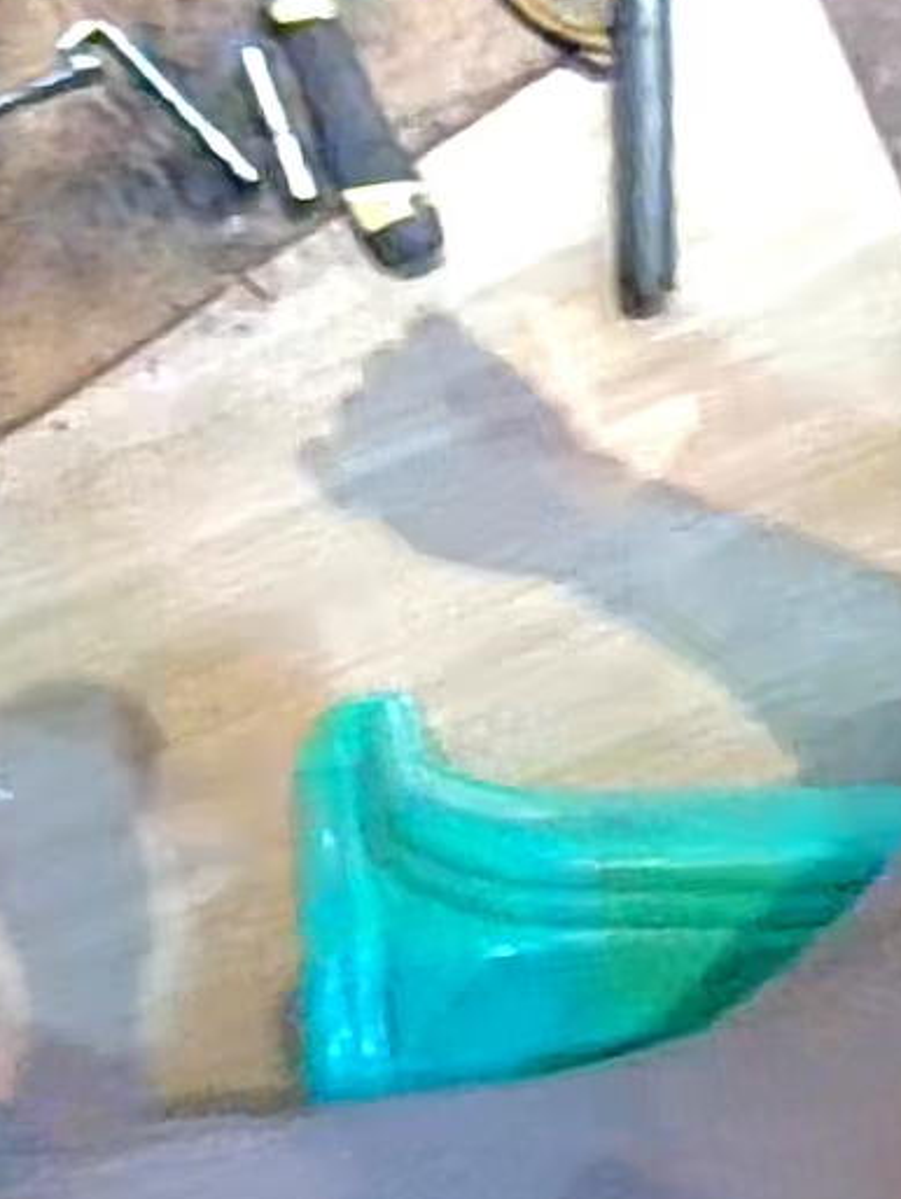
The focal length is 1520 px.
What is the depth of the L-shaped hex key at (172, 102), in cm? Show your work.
Edge pixels: (61, 36), (262, 180)
Physical span ≈ 11.9 cm
Span in pixels = √((262 - 61)² + (180 - 36)²) = 247 px
Depth = focal length · physical span / span in pixels = 1520 · 11.9 / 247 = 73.2 cm
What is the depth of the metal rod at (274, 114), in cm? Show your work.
Edge pixels: (245, 44), (308, 206)
Physical span ≈ 8.3 cm
Span in pixels = √((308 - 245)² + (206 - 44)²) = 174 px
Depth = focal length · physical span / span in pixels = 1520 · 8.3 / 174 = 72.5 cm
